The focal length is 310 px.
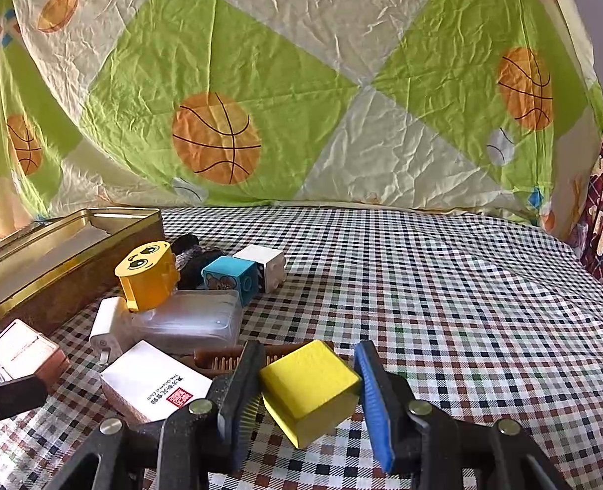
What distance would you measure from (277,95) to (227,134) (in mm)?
102

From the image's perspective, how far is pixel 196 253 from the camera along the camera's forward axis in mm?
288

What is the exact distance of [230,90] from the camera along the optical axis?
1.421 ft

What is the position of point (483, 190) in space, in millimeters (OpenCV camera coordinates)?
(315, -101, 459)

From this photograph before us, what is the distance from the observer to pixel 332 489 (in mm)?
107

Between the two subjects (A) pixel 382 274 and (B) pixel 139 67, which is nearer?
(A) pixel 382 274

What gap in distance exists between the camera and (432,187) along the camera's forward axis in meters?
0.471

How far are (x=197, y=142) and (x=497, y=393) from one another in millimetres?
510

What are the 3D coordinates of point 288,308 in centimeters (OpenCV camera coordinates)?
(-1.1, 5.3, 25.3)

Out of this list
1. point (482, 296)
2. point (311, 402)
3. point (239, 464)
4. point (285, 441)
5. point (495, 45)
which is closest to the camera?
point (239, 464)

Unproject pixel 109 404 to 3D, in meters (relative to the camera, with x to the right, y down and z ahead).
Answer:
(-0.123, 0.098, 0.145)

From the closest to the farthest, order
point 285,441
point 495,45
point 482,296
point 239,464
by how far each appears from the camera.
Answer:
point 239,464
point 285,441
point 482,296
point 495,45

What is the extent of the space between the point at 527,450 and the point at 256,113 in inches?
19.40

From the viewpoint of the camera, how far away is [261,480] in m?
0.112

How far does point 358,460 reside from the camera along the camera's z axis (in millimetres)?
121

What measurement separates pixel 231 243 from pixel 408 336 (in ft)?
0.832

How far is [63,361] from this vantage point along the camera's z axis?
0.420 ft

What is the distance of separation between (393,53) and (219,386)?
0.494 metres

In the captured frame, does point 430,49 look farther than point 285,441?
Yes

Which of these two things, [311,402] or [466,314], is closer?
[311,402]

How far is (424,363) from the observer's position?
186mm

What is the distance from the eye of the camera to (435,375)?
0.571ft

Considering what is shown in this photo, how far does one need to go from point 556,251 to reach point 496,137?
215mm
